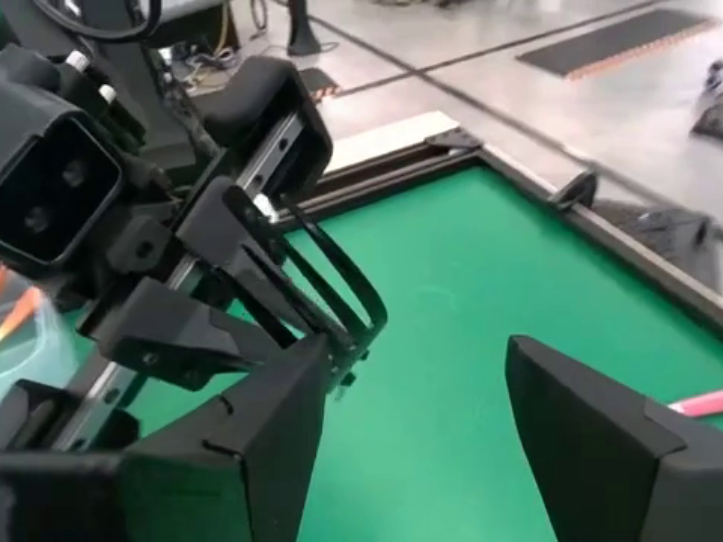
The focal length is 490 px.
Which is at less depth: the point at (x=333, y=101) or the point at (x=124, y=137)? Use a full sentence.
Answer: Of the point at (x=333, y=101) and the point at (x=124, y=137), the lower depth value goes to the point at (x=124, y=137).
